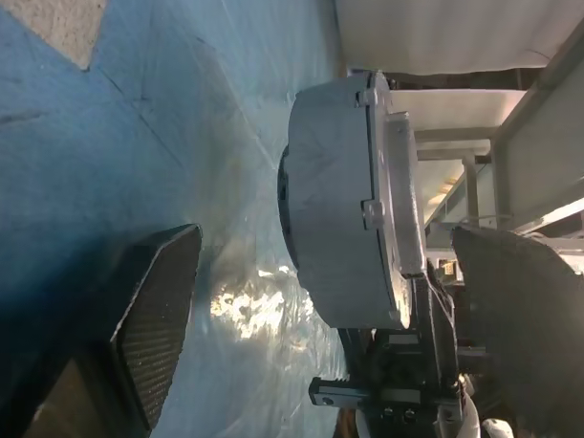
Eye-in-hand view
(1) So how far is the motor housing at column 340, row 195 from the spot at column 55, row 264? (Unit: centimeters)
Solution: 6.6 centimeters
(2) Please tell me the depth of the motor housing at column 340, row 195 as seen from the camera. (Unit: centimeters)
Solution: 9.8 centimeters
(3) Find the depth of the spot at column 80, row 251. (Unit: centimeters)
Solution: 8.0 centimeters
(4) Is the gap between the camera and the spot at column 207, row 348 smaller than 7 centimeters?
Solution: No
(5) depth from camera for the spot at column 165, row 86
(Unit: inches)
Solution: 4.6 inches
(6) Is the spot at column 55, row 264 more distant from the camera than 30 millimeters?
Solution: Yes
